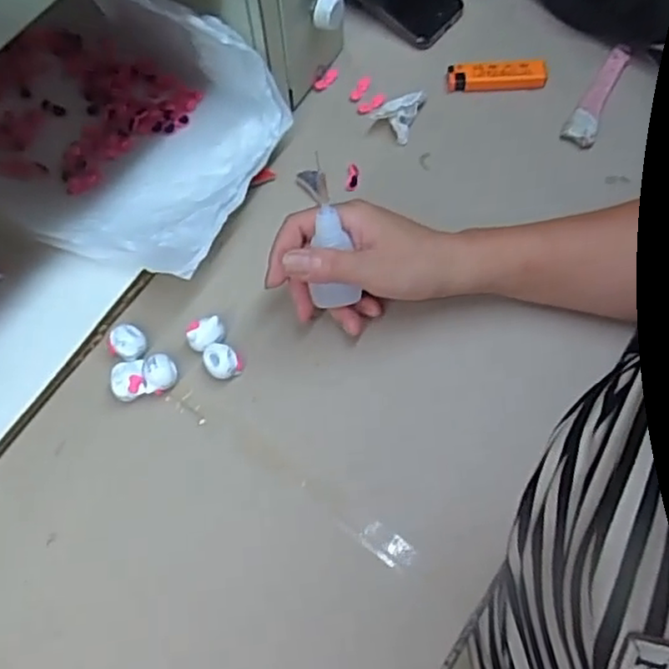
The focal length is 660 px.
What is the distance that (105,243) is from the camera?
463 millimetres

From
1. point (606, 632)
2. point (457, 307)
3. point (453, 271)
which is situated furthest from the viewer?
point (457, 307)

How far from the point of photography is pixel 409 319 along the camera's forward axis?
0.47m

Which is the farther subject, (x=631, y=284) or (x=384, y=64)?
(x=384, y=64)

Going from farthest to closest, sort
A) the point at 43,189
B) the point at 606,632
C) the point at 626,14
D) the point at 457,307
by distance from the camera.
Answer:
the point at 626,14, the point at 43,189, the point at 457,307, the point at 606,632

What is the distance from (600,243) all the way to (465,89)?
8.07 inches

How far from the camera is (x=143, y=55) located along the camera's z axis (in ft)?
1.82

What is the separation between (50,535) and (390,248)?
28.4cm

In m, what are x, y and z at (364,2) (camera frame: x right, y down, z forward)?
(0.027, -0.295, 0.588)

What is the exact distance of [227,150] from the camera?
1.713 feet

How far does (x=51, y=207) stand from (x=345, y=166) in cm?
23.1

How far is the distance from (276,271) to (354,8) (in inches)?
11.79

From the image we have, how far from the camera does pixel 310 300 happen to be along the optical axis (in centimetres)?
44.7

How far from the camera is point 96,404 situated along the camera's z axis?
0.46 metres

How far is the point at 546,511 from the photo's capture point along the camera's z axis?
0.39 meters

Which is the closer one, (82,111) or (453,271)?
(453,271)

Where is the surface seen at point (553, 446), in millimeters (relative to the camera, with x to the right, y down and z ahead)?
(138, 71, 418)

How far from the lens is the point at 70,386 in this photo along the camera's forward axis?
0.46 m

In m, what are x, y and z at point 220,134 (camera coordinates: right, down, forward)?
(-0.090, -0.158, 0.526)

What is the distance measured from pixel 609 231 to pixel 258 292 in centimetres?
24.8

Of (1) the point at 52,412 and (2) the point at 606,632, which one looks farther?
(1) the point at 52,412

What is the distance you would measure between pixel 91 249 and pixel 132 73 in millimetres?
177

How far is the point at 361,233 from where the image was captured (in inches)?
16.68
